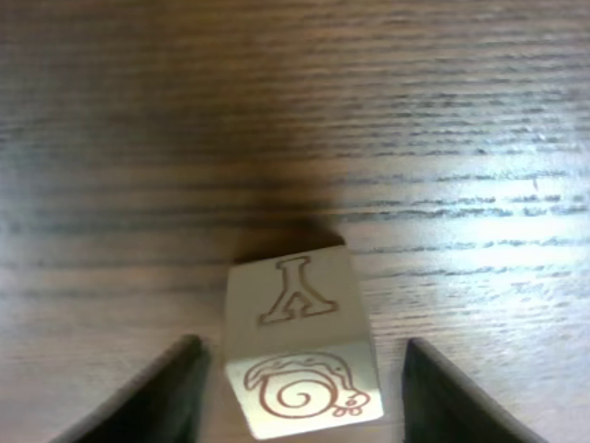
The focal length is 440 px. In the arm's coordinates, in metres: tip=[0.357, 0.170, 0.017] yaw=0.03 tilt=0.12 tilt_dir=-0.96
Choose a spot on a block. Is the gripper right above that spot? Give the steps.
Block: at (299, 345)
Going straight down, the gripper lands at: (299, 358)
Error right in the image ≈ 0.000 m
Error up in the image ≈ 0.008 m
Image right, in the arm's axes = (cos(yaw), sin(yaw)) = (cos(0.03), sin(0.03)) = (1.000, 0.030)
Image up, in the arm's axes = (-sin(yaw), cos(yaw)) = (-0.030, 1.000)
Move = error right · image right + error up · image up = 0.000 · (1.000, 0.030) + 0.008 · (-0.030, 1.000) = (0.000, 0.008) m
Target = tip + move = (0.357, 0.170) + (0.000, 0.008) = (0.357, 0.178) m
Distance to move = √(0.000² + 0.008²) = 0.008 m
Lined up (within 0.02 m)? 0.008 < 0.02, so yes
